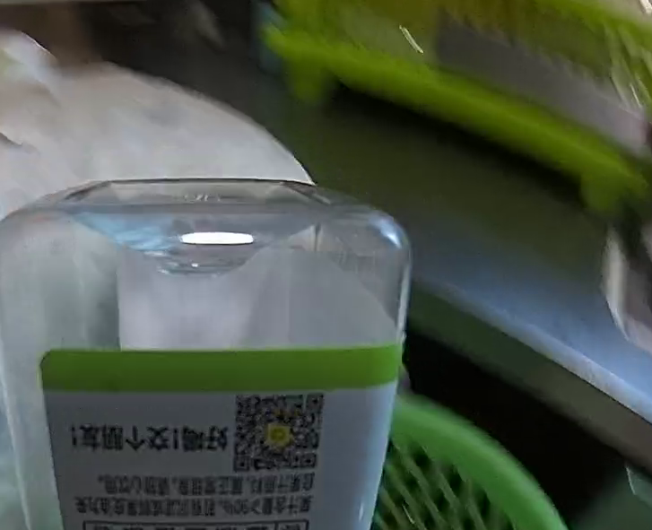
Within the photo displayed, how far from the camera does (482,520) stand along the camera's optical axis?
291mm

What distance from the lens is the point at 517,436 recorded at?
1.065 ft

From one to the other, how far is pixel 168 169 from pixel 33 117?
13.2cm

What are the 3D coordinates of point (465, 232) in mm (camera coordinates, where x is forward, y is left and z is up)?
(360, -93, 25)

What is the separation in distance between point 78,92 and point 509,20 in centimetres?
39.0

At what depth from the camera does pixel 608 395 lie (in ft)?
0.89

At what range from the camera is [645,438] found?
0.27m

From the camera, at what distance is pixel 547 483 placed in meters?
0.32

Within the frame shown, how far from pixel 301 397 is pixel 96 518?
27 mm

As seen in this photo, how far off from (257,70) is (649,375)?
51.3 cm

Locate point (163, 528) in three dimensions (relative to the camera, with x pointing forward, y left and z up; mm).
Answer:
(54, 18, -29)

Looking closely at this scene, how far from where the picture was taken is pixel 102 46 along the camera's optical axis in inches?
21.39

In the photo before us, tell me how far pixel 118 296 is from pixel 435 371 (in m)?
0.31

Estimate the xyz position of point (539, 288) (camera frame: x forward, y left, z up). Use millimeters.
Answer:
(326, -132, -7)

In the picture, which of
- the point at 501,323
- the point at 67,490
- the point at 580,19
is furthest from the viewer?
the point at 580,19

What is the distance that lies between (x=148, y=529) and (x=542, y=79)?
43.2 cm

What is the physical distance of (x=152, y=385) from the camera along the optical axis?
0.05m

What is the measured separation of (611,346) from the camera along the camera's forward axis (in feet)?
0.96

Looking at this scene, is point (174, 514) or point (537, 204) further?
point (537, 204)

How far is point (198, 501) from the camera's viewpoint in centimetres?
5.5

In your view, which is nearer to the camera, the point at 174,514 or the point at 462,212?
the point at 174,514

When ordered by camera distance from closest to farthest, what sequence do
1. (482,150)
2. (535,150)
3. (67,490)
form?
(67,490) < (535,150) < (482,150)

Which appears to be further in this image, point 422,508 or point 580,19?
point 580,19
